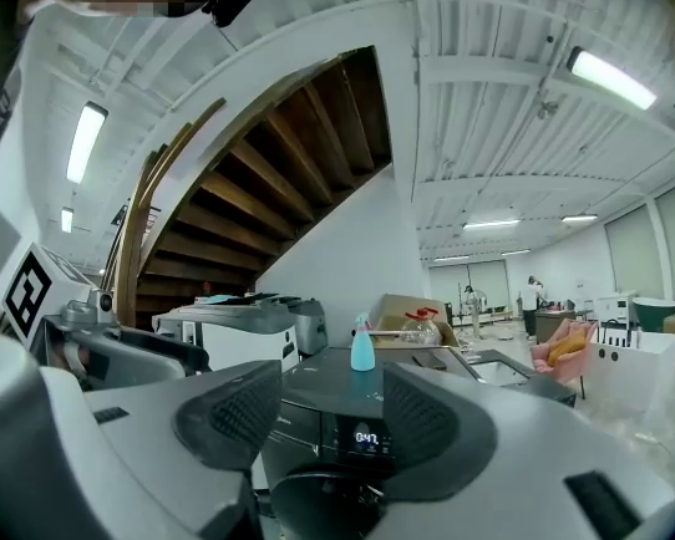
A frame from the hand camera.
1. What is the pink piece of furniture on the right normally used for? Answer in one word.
Sitting
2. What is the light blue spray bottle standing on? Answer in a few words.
The black appliance
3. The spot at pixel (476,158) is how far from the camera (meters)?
1.85
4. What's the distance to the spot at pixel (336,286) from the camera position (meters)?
1.94
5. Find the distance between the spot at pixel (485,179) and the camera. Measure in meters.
2.23
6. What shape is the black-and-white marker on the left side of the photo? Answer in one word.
Square
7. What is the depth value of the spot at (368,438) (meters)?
0.30
